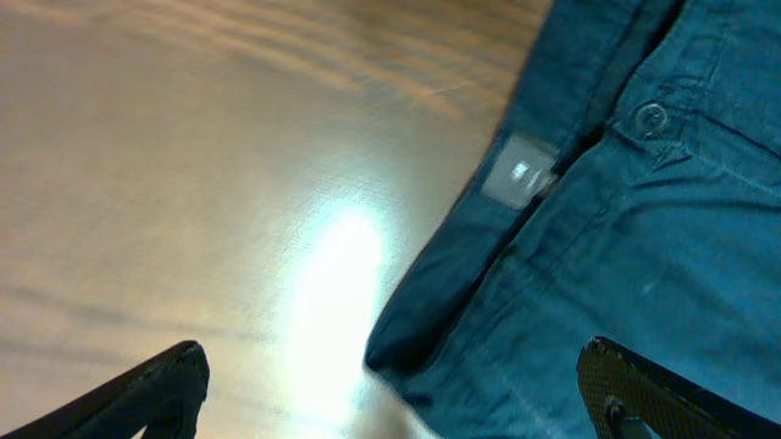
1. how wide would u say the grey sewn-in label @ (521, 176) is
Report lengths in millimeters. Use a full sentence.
The width across the grey sewn-in label @ (521, 176) works out to 35 mm.
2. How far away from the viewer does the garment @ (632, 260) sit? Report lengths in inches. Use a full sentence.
Relative to the camera, the garment @ (632, 260) sits at a depth of 9.9 in.
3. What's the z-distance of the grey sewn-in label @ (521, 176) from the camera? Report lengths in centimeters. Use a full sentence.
From the lens, the grey sewn-in label @ (521, 176) is about 23.8 cm away.
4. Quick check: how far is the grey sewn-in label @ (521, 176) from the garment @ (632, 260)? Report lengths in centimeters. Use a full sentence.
The distance separating the grey sewn-in label @ (521, 176) and the garment @ (632, 260) is roughly 9.3 cm.
